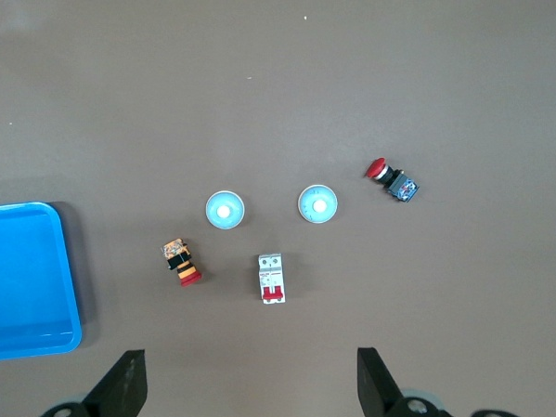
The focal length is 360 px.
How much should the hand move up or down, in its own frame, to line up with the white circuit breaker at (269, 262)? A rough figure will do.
2 in down
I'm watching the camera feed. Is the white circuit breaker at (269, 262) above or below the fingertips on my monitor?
above
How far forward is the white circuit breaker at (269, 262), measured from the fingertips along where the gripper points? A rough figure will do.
16 in
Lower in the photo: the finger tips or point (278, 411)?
point (278, 411)
